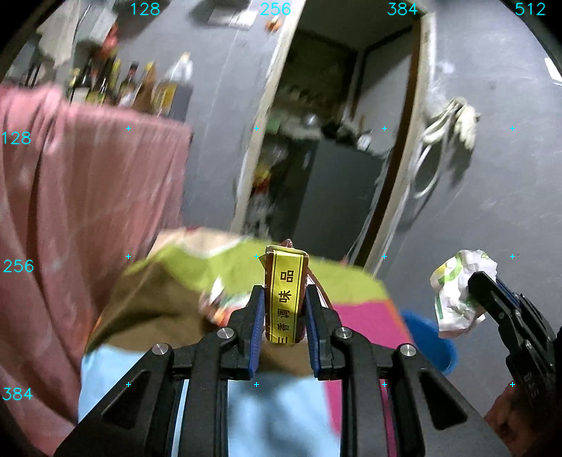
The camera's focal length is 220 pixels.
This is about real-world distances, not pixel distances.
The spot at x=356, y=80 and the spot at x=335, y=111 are 0.41 m apart.
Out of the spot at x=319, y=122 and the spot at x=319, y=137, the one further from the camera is the spot at x=319, y=122.
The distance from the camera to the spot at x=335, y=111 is 1.85 m.
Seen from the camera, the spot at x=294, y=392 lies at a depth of 0.18 m.
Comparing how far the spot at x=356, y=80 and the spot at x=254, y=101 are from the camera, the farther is the spot at x=356, y=80.
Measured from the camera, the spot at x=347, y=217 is 1.34 m away.
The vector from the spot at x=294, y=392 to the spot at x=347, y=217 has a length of 1.26 m.
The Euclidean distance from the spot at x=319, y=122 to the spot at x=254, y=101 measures 1.46 m.
